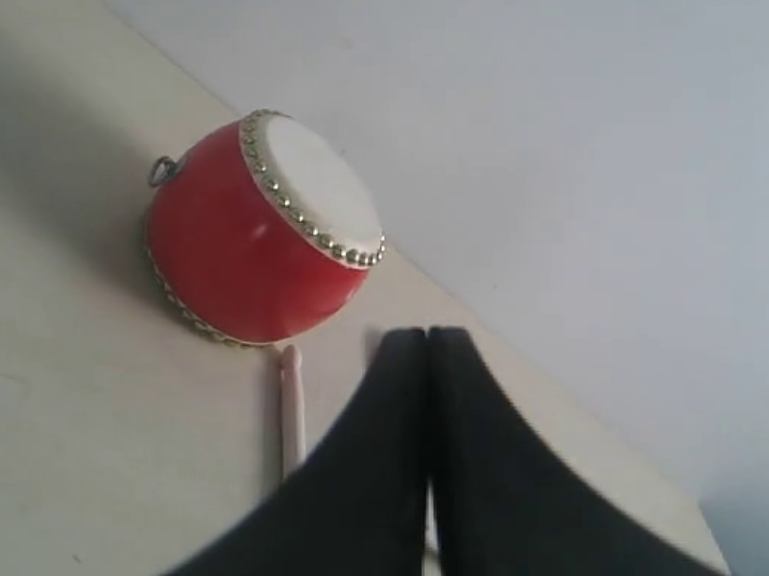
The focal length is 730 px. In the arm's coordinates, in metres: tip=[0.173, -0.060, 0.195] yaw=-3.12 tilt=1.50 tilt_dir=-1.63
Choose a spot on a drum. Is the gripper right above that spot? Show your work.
Drum: at (251, 236)
Going straight down, the gripper lands: below the image
Offset right in the image ~ 0.034 m
Offset up in the image ~ 0.254 m
Image right, in the arm's axes = (cos(yaw), sin(yaw)) = (cos(-3.12), sin(-3.12)) = (-1.000, -0.022)
Image up, in the arm's axes = (-sin(yaw), cos(yaw)) = (0.022, -1.000)
Move = offset right * image right + offset up * image up = 0.034 * (-1.000, -0.022) + 0.254 * (0.022, -1.000) = (-0.028, -0.255) m
Goal = tip + move = (0.173, -0.060) + (-0.028, -0.255) = (0.145, -0.315) m
Distance to move = sqrt((-0.028)**2 + (-0.255)**2) = 0.257 m
Lined up (within 0.02 m)? 0.257 >= 0.02, so no
